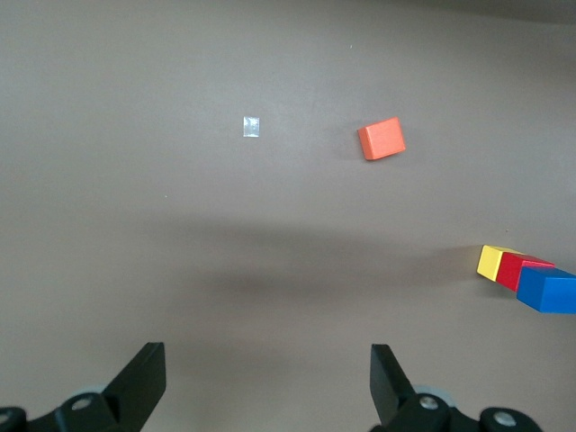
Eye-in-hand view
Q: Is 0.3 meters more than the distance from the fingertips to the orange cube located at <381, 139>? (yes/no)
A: No
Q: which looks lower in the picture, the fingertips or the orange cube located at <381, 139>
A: The fingertips
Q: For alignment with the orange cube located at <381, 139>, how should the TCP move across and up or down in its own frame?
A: Right by 0.140 meters, up by 0.149 meters
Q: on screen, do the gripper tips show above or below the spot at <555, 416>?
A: Above
